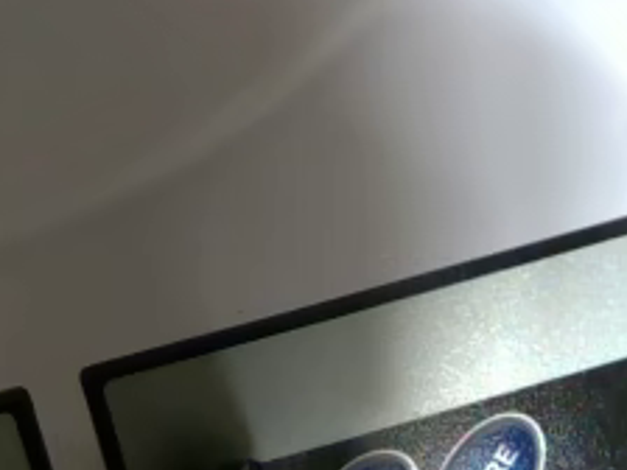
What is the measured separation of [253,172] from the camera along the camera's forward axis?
0.301 ft

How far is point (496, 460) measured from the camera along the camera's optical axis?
10.2 centimetres

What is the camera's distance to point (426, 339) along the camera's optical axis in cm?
9.8

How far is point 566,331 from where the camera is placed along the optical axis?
102 millimetres

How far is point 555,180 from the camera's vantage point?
9.9cm

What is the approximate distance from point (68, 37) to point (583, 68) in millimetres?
53

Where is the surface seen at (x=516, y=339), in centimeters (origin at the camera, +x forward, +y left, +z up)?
(10.0, -2.1, -1.1)

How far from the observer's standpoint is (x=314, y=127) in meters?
0.09

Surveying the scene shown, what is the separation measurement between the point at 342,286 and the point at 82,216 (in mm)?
28

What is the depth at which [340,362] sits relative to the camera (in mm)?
96

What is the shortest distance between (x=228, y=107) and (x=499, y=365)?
0.04m

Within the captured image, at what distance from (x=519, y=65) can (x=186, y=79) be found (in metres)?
0.04

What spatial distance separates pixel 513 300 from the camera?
100 millimetres

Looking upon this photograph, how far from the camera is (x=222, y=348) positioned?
93 millimetres

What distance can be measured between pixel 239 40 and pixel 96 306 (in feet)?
0.10

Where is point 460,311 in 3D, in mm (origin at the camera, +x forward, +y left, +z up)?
(99, -15, -8)

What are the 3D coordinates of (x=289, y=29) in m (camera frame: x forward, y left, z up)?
(0.091, 0.003, 0.021)

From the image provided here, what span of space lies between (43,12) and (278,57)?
24 millimetres
